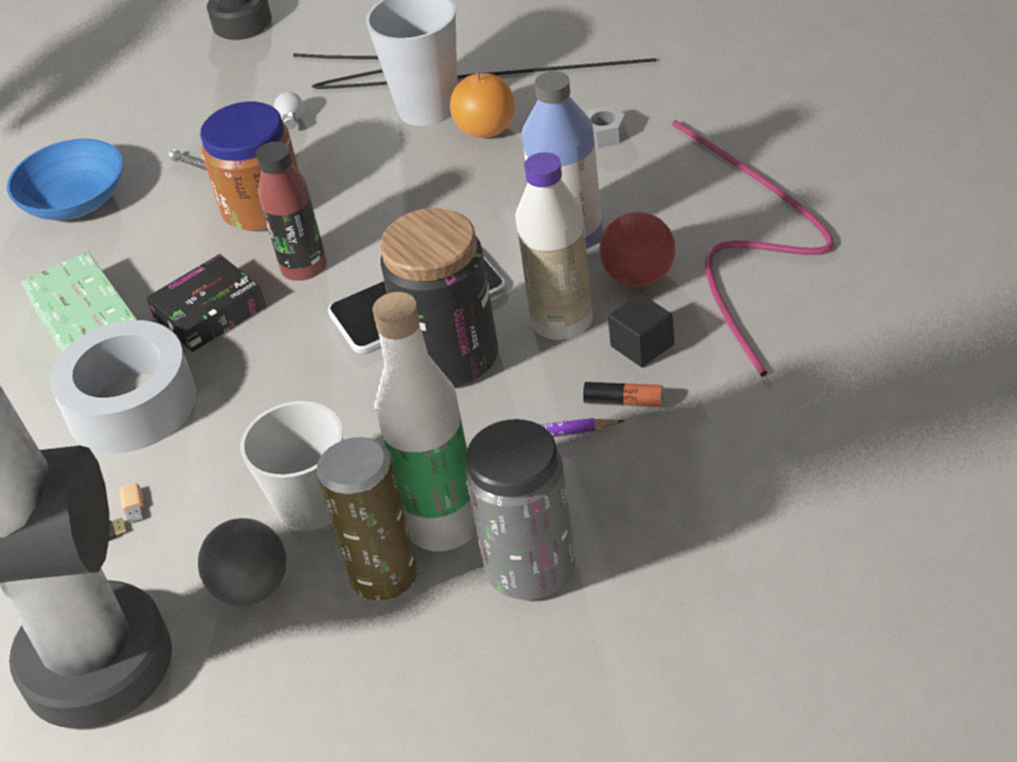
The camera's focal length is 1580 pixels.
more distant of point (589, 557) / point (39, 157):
point (39, 157)
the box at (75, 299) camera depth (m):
1.44
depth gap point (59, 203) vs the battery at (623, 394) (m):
0.30
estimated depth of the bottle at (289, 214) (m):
1.42
